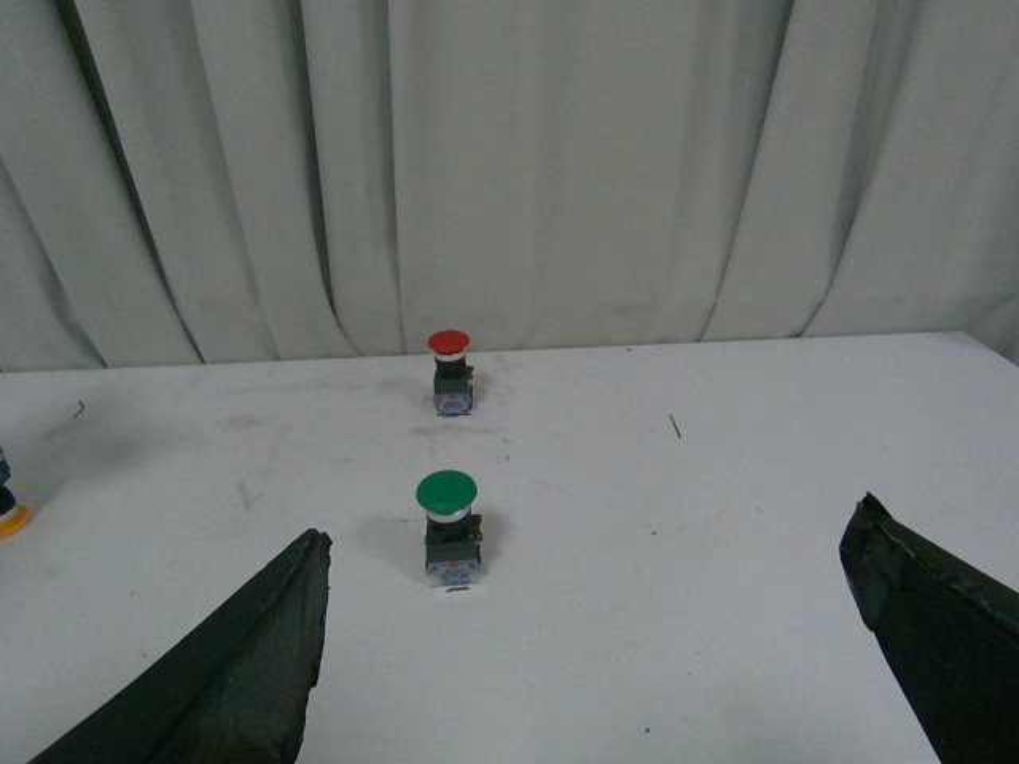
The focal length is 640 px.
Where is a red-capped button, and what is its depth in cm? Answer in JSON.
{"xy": [451, 341], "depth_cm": 57.7}
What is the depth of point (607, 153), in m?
0.58
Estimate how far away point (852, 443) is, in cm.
55.3
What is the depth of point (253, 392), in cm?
65.4
